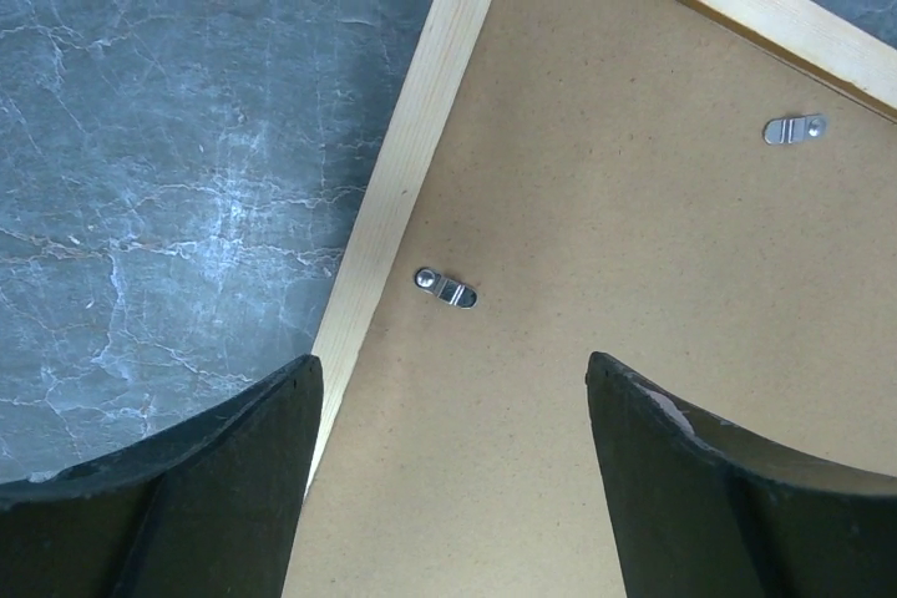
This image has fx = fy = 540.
**Question:** Should the jaws be shifted right to match up with the brown backing board at (760, 267)?
**Answer:** yep

**Question:** Is the gap between the fingertips and the small metal clip at (434, 283) smaller than 1 inch?
**Answer:** nope

**Question:** would 1 inch of forward travel leave the gripper short of the brown backing board at (760, 267)
**Answer:** yep

